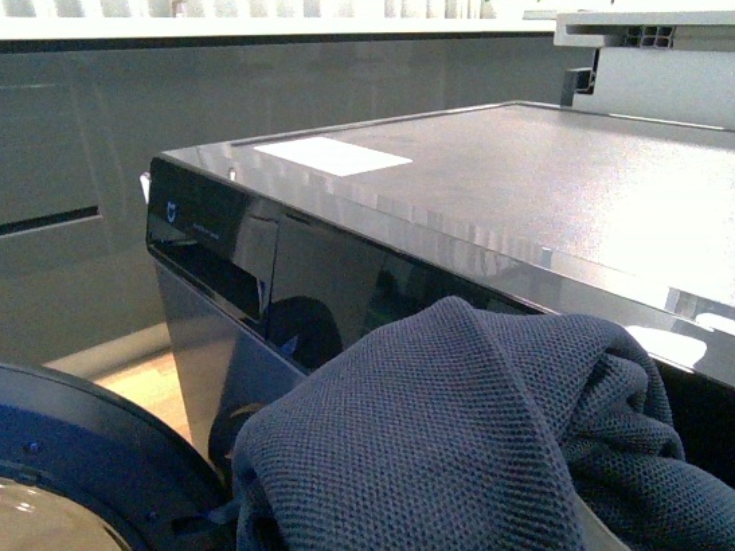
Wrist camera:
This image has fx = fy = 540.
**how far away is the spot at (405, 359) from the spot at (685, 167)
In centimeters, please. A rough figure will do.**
41

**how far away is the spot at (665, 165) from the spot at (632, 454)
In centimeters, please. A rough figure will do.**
38

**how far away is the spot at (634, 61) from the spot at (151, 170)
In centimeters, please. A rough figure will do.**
56

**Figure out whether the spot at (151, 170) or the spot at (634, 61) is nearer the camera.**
spot at (151, 170)

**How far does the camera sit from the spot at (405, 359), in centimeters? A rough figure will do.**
8

